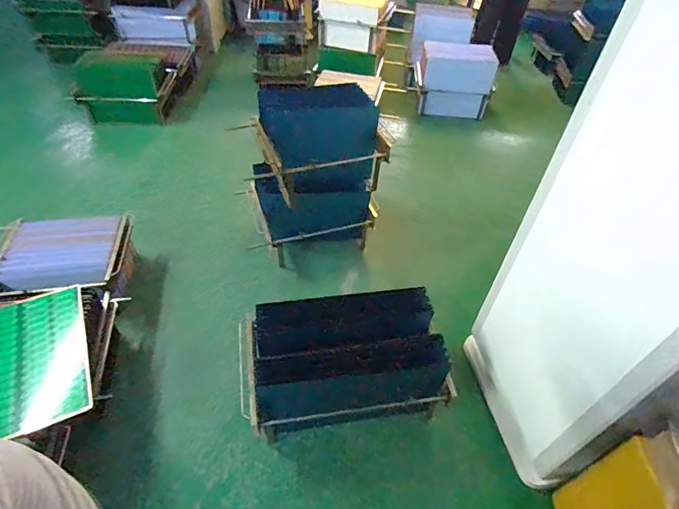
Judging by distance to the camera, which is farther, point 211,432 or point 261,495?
point 211,432

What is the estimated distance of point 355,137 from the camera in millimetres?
1834

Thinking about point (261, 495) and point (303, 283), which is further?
point (303, 283)

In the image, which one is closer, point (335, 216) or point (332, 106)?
point (332, 106)

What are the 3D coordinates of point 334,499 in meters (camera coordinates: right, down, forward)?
(-0.015, 0.770, 1.306)

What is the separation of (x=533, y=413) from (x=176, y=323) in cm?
140.2

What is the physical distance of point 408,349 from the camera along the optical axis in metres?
1.469

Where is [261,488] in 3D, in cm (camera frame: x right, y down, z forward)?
(-24.9, 74.4, 132.2)

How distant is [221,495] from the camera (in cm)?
129.5

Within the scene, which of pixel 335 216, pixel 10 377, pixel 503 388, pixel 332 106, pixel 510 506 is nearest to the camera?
pixel 10 377

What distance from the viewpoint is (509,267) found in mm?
1392

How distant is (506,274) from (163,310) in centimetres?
138.6

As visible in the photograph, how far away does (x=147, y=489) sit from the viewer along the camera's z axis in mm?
1292

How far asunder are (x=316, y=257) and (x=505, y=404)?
1073 millimetres

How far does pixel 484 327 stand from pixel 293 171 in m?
1.042

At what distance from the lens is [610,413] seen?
1.041 metres

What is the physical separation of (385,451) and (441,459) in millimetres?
240

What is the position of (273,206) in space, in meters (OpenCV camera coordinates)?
(-0.312, -0.231, 1.981)

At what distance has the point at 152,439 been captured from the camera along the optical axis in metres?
1.417

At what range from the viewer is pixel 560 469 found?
4.288 feet

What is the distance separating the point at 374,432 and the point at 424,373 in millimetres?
263

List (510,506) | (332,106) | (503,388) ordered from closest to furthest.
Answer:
1. (510,506)
2. (503,388)
3. (332,106)

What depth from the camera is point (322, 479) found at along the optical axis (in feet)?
4.405
